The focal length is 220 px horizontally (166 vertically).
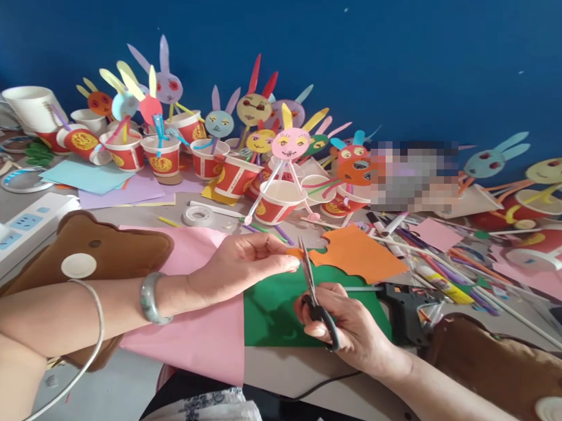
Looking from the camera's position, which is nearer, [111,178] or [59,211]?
[59,211]

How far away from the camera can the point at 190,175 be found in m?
0.442

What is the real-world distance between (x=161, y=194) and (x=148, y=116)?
17.0 cm

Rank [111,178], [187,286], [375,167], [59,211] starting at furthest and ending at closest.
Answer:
[375,167], [111,178], [59,211], [187,286]

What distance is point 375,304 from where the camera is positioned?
1.184 ft

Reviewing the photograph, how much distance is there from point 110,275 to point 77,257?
4.7 cm

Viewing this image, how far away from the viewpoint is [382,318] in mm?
348

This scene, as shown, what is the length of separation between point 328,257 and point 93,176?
47.8 centimetres

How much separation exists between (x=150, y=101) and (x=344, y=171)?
0.325m

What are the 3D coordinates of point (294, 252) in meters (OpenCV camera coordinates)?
(0.012, 0.054, 0.224)

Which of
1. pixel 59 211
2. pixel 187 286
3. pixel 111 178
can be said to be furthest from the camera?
pixel 111 178

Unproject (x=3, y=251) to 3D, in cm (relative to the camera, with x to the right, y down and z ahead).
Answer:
(-36.2, 7.1, 19.4)

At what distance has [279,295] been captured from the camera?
0.315 meters

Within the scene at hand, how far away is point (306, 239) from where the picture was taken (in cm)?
40.8

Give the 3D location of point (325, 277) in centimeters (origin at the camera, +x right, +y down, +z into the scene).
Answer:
(6.6, 13.9, 36.8)

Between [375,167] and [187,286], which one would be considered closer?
[187,286]

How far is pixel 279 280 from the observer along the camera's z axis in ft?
1.107

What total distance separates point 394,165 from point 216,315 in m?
0.451

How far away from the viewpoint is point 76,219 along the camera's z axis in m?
0.233

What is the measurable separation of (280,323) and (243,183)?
0.288 metres

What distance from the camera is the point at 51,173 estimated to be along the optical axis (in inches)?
12.63

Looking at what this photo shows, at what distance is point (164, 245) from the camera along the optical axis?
0.879ft

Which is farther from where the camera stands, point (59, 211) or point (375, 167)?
point (375, 167)
